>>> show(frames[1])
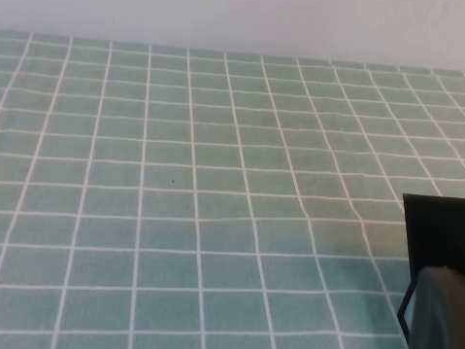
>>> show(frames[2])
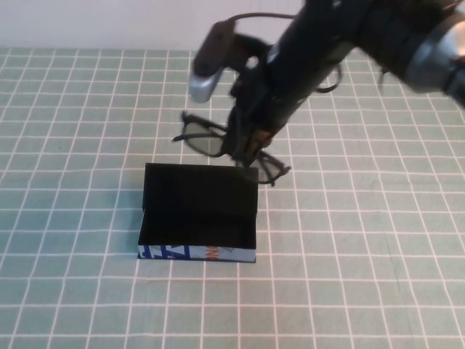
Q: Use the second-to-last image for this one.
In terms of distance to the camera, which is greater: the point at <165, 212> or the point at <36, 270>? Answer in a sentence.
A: Of the point at <165, 212> and the point at <36, 270>, the one with the larger depth is the point at <165, 212>.
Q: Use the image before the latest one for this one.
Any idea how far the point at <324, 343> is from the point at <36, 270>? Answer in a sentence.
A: Between the point at <324, 343> and the point at <36, 270>, the distance is 8.3 in.
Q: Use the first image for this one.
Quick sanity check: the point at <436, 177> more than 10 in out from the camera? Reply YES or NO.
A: YES
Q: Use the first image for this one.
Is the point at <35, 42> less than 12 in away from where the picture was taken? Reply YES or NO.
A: NO
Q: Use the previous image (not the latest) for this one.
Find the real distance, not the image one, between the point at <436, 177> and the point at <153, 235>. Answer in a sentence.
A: The distance from the point at <436, 177> to the point at <153, 235> is 11.6 in.
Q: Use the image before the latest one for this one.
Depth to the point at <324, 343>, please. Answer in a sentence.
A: Looking through the camera, the point at <324, 343> is about 15.7 in away.
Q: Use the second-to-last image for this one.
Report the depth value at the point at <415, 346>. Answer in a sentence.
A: The z-distance from the camera to the point at <415, 346> is 4.5 in.
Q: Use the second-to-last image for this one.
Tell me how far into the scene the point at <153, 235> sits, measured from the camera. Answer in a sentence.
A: The z-distance from the camera to the point at <153, 235> is 18.5 in.
